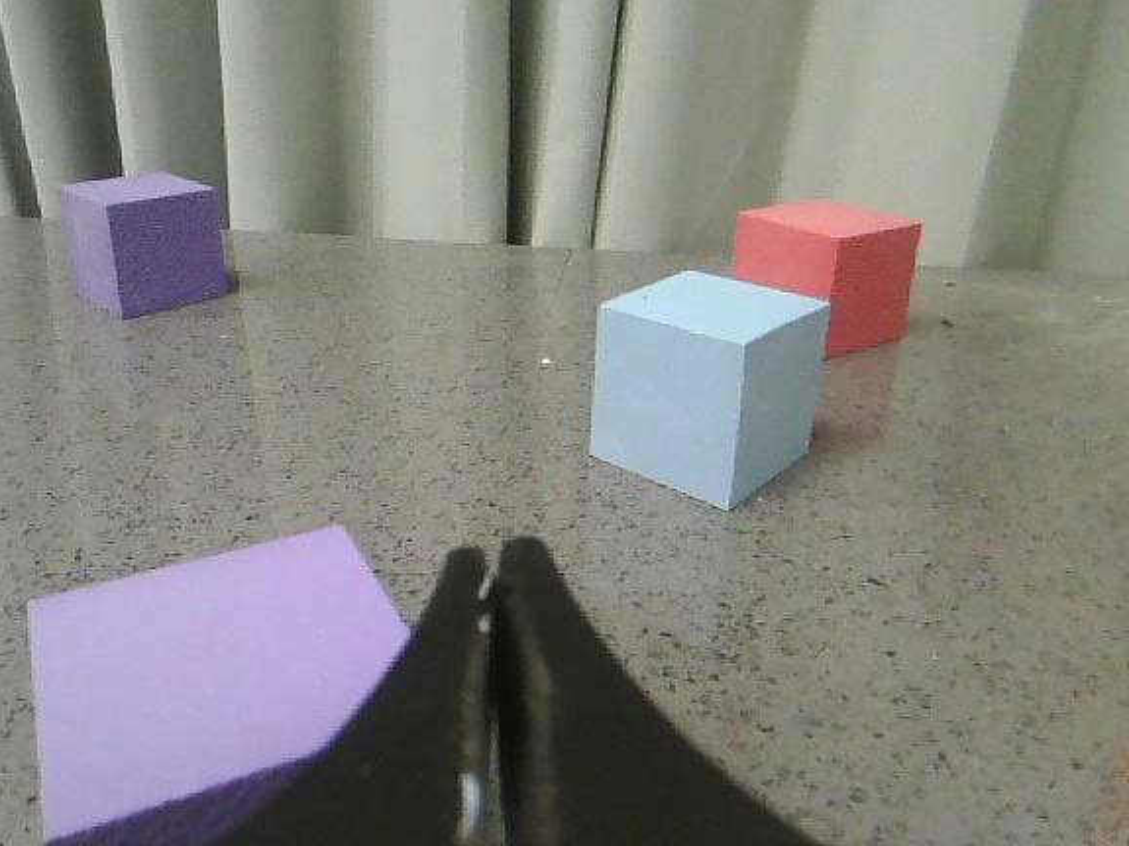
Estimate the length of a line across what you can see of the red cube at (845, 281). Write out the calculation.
Physical size ≈ 8.4 cm
Edges: (732, 264), (909, 291)
Size in pixels = √((909 - 732)² + (291 - 264)²) = 179 px
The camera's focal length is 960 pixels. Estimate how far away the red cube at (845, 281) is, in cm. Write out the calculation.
Distance = focal length × physical size / size in pixels = 960 × 8.4 / 179 = 45.1 cm
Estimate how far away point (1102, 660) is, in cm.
25.9
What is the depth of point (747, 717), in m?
0.238
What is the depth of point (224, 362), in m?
0.445
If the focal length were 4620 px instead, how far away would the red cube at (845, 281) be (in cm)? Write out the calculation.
Distance = focal length × physical size / size in pixels = 4620 × 8.4 / 179 = 216.8 cm
